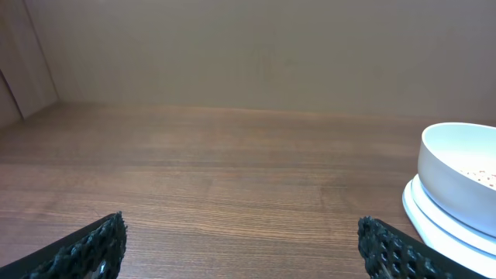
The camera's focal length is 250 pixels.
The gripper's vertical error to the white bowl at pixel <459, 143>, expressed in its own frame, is 8 cm down.
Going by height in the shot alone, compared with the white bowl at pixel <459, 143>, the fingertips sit lower.
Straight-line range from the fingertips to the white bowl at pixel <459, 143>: 38 cm.
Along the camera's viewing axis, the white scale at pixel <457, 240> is 26 cm out.
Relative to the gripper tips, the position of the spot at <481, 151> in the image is higher.
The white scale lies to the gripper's right.
